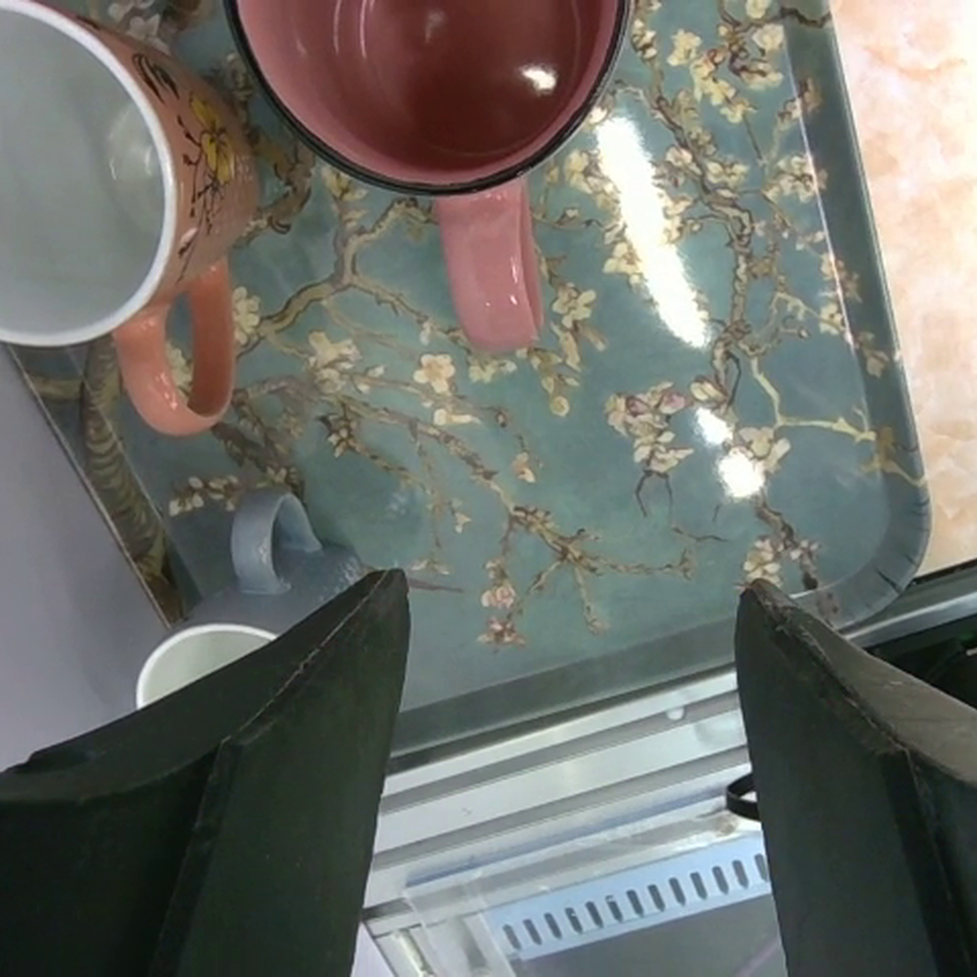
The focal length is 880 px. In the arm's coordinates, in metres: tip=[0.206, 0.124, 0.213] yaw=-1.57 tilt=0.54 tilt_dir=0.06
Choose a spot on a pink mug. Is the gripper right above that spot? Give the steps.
Pink mug: pixel (430, 82)
Where the gripper would land: (582, 373)
Offset right in the picture ≈ -0.051 m
Offset up in the picture ≈ 0.100 m
Picture right, in the arm's axes = (cos(yaw), sin(yaw)) = (cos(-1.57), sin(-1.57)) = (0.001, -1.000)
Picture up, in the arm's axes = (-sin(yaw), cos(yaw)) = (1.000, 0.001)
Move = offset right × picture right + offset up × picture up = -0.051 × (0.001, -1.000) + 0.100 × (1.000, 0.001) = (0.100, 0.051) m
Target = tip + move = (0.206, 0.124) + (0.100, 0.051) = (0.306, 0.175) m
Distance to move = √(0.100² + 0.051²) = 0.112 m
Lined up (within 0.02 m)? 0.112 ≥ 0.02, so no
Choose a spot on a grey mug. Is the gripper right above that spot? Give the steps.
Grey mug: pixel (241, 601)
Where the gripper would land: (582, 373)
Offset right in the picture ≈ -0.109 m
Offset up in the picture ≈ -0.061 m
Picture right, in the arm's axes = (cos(yaw), sin(yaw)) = (cos(-1.57), sin(-1.57)) = (0.001, -1.000)
Picture up, in the arm's axes = (-sin(yaw), cos(yaw)) = (1.000, 0.001)
Move = offset right × picture right + offset up × picture up = -0.109 × (0.001, -1.000) + (-0.061) × (1.000, 0.001) = (-0.061, 0.109) m
Target = tip + move = (0.206, 0.124) + (-0.061, 0.109) = (0.145, 0.233) m
Distance to move = √((-0.061)² + 0.109²) = 0.125 m
Lined up (within 0.02 m)? 0.125 ≥ 0.02, so no
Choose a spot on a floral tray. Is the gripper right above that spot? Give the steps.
Floral tray: pixel (703, 406)
Where the gripper would land: (582, 373)
Offset right in the picture ≈ 0.047 m
Offset up in the picture ≈ -0.012 m
Picture right, in the arm's axes = (cos(yaw), sin(yaw)) = (cos(-1.57), sin(-1.57)) = (0.001, -1.000)
Picture up, in the arm's axes = (-sin(yaw), cos(yaw)) = (1.000, 0.001)
Move = offset right × picture right + offset up × picture up = 0.047 × (0.001, -1.000) + (-0.012) × (1.000, 0.001) = (-0.012, -0.047) m
Target = tip + move = (0.206, 0.124) + (-0.012, -0.047) = (0.194, 0.077) m
Distance to move = √((-0.012)² + (-0.047)²) = 0.049 m
Lined up (within 0.02 m)? 0.049 ≥ 0.02, so no
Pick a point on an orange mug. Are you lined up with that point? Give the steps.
Orange mug: pixel (23, 171)
Where the gripper would land: (582, 373)
Offset right in the picture ≈ -0.159 m
Offset up in the picture ≈ 0.071 m
Picture right, in the arm's axes = (cos(yaw), sin(yaw)) = (cos(-1.57), sin(-1.57)) = (0.001, -1.000)
Picture up, in the arm's axes = (-sin(yaw), cos(yaw)) = (1.000, 0.001)
Move = offset right × picture right + offset up × picture up = -0.159 × (0.001, -1.000) + 0.071 × (1.000, 0.001) = (0.071, 0.159) m
Target = tip + move = (0.206, 0.124) + (0.071, 0.159) = (0.277, 0.283) m
Distance to move = √(0.071² + 0.159²) = 0.174 m
Lined up (within 0.02 m)? 0.174 ≥ 0.02, so no
